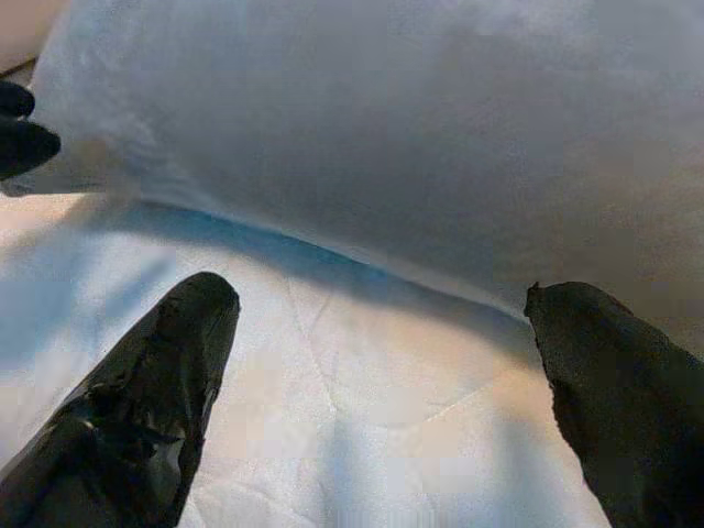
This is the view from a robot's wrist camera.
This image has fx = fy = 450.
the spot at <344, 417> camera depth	21.2 cm
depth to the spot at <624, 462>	6.8 cm
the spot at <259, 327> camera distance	24.1 cm
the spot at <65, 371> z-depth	25.8 cm
